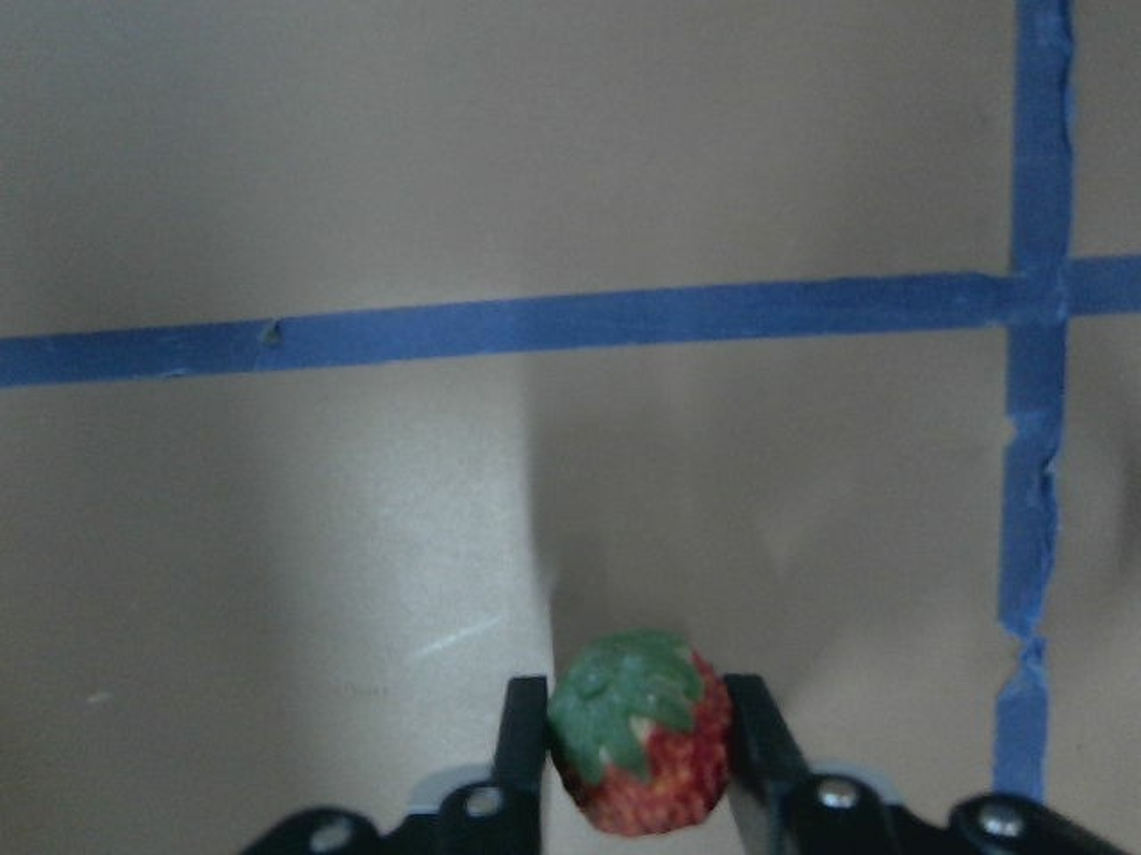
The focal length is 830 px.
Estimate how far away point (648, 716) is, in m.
0.130
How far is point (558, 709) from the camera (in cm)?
13.8
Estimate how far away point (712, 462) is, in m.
0.152
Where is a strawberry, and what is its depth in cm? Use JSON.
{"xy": [639, 711], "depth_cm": 13.1}
